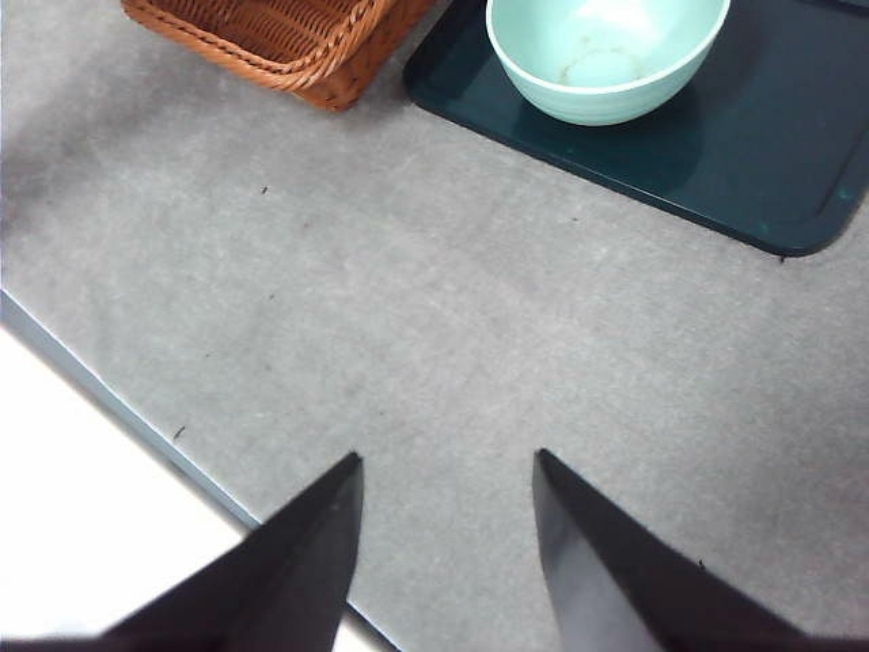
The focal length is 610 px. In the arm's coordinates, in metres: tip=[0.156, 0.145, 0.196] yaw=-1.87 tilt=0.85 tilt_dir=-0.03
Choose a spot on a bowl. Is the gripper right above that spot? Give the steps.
Bowl: at (604, 56)
Spot straight below the gripper: (554, 550)
Error right in the image ≈ 0.050 m
Error up in the image ≈ 0.274 m
Image right, in the arm's axes = (cos(yaw), sin(yaw)) = (cos(-1.87), sin(-1.87)) = (-0.295, -0.956)
Image up, in the arm's axes = (-sin(yaw), cos(yaw)) = (0.956, -0.295)
Move = error right × image right + error up × image up = 0.050 × (-0.295, -0.956) + 0.274 × (0.956, -0.295) = (0.247, -0.129) m
New position = tip + move = (0.156, 0.145) + (0.247, -0.129) = (0.403, 0.016) m
Distance to move = √(0.247² + (-0.129)²) = 0.279 m
Lined up (within 0.02 m)? 0.279 ≥ 0.02, so no
